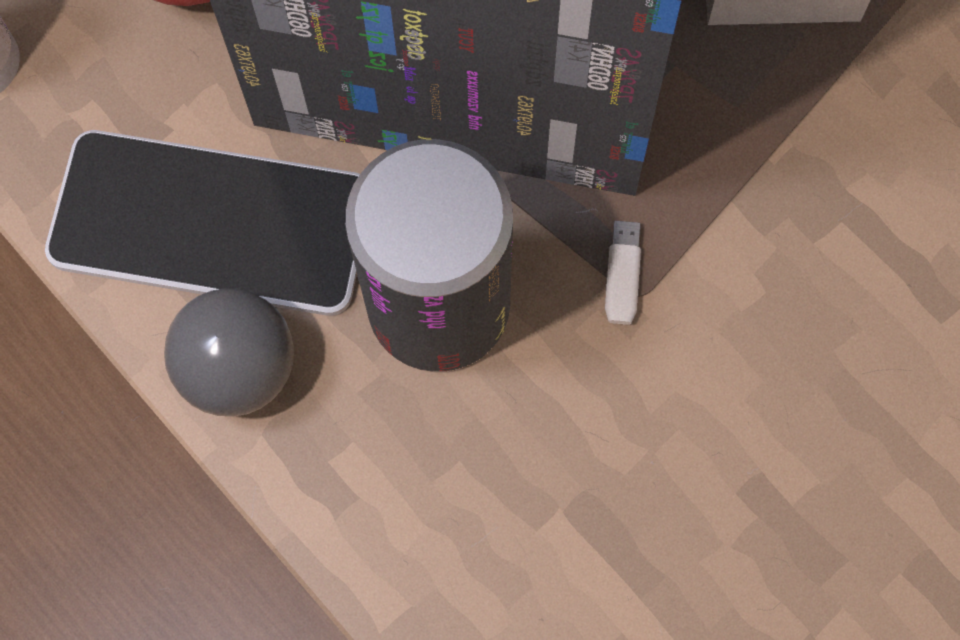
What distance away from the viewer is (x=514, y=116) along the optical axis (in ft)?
2.29

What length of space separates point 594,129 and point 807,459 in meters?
0.18

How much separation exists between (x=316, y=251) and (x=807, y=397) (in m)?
0.23

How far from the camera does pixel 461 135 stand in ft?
2.39

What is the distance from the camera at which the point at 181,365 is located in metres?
0.69

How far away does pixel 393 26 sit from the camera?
63.7 cm

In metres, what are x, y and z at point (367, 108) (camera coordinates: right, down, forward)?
(-0.051, -0.095, 0.721)

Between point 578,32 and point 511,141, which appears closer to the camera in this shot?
point 578,32

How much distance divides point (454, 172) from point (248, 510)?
0.19m

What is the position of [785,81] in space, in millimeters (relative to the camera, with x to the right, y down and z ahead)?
(147, -115, 773)

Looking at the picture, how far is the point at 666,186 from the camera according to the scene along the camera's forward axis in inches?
29.84

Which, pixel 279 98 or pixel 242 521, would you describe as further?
pixel 242 521

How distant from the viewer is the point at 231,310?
68.8 cm

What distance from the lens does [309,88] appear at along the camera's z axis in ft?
2.34

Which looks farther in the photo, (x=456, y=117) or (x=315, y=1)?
(x=456, y=117)

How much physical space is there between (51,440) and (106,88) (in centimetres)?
94.1

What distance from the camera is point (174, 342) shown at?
2.265ft
